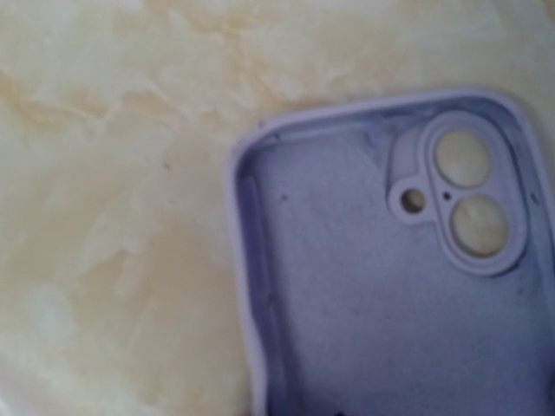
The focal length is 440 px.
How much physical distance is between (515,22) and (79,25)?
12.9cm

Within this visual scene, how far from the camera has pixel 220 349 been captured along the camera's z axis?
0.344 ft

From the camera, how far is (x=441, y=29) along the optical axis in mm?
115

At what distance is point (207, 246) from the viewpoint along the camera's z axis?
0.11 m

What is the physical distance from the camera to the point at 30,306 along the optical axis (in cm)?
10.8

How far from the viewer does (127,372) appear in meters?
0.10

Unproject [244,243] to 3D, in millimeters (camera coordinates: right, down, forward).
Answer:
(-7, 9, 108)

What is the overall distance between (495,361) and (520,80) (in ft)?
0.25

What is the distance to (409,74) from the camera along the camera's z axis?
0.11 m

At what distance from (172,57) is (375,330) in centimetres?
8.9

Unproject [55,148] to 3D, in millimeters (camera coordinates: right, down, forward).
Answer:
(-60, -16, 114)

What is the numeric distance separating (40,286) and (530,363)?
128mm

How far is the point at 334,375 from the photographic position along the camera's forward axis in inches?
3.97

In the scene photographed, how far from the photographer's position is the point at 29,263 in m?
0.11

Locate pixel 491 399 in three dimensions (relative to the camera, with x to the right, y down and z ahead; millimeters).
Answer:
(54, 47, 97)

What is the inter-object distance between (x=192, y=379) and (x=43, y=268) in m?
0.05

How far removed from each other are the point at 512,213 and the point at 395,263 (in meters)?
0.04

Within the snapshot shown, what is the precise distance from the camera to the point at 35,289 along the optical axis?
0.11m
